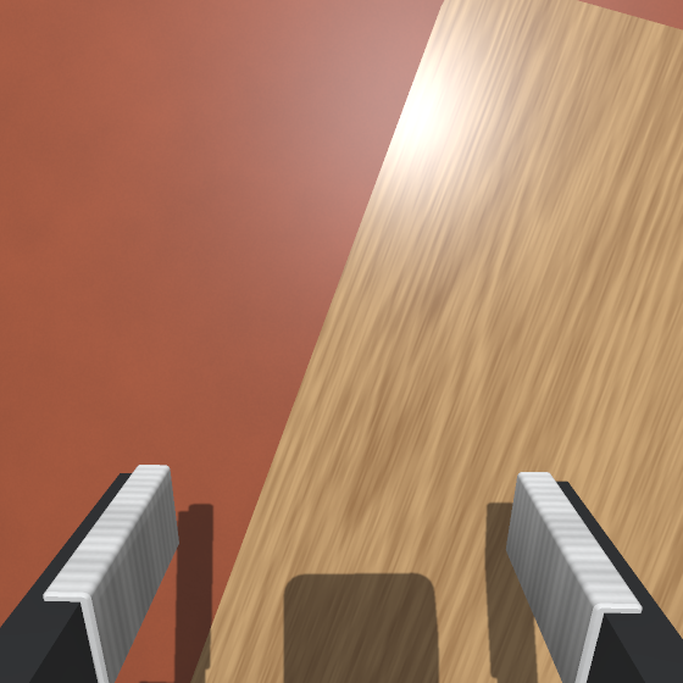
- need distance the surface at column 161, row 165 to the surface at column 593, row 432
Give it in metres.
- About 0.159 metres.
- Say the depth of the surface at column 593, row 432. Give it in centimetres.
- About 13.9 centimetres.
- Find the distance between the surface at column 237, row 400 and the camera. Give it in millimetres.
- About 151 millimetres.
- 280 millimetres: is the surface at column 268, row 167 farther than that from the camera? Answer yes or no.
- No.
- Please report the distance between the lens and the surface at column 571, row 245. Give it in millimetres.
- About 141 millimetres.
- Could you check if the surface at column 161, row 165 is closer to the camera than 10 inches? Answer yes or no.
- Yes.
